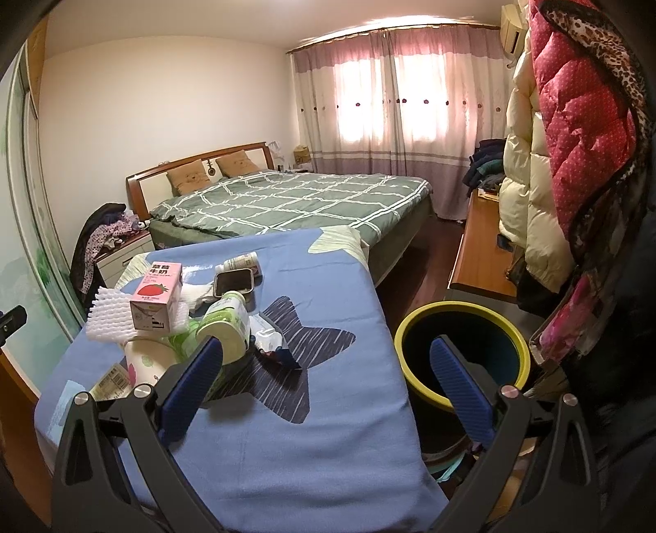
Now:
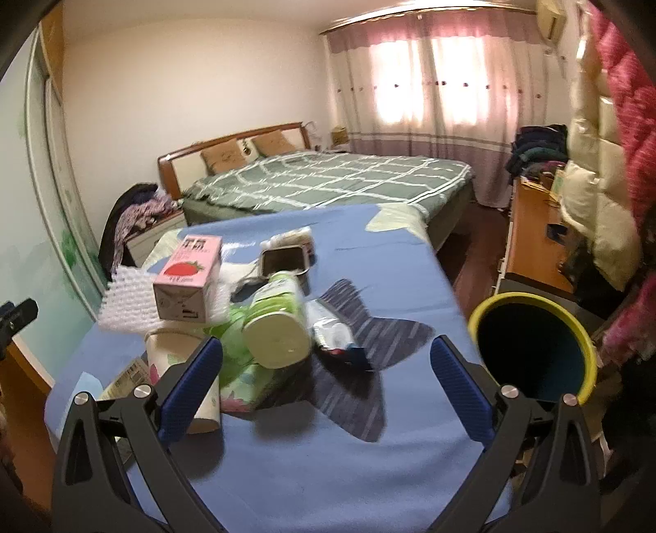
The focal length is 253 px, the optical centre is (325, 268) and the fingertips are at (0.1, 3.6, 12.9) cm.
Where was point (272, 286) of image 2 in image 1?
[220, 303]
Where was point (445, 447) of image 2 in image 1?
[356, 429]
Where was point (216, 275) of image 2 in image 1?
[177, 295]
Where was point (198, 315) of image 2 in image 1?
[164, 326]
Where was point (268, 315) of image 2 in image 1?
[212, 324]
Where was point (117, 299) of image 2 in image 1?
[100, 314]
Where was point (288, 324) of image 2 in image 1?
[229, 331]
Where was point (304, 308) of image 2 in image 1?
[245, 320]
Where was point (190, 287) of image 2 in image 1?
[157, 304]
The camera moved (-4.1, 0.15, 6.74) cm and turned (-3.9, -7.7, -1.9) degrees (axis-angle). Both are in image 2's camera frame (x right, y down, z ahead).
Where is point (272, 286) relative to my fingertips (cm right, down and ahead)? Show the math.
Match in image 1: (220, 303)
Lens distortion: too large to triangulate
Estimated depth ≈ 24.9 cm
Right of the camera ≈ -5.3 cm
Down from the camera ≈ 1.9 cm
From the fingertips = (right, down, depth) - fingertips = (-5.3, 1.9, 24.9) - (0.1, 3.6, 12.9) = (-5.4, -1.7, 12.0) cm
If I closed now, would that point be between the fingertips? no
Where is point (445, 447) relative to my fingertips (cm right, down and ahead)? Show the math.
Match in image 1: (356, 429)
Lens distortion: too large to triangulate
Estimated depth ≈ 14.9 cm
Right of the camera ≈ 9.8 cm
Down from the camera ≈ 14.6 cm
From the fingertips = (right, down, depth) - fingertips = (9.8, 14.6, 14.9) - (0.1, 3.6, 12.9) = (9.7, 11.0, 2.0) cm
If I closed now, would that point be between the fingertips? no
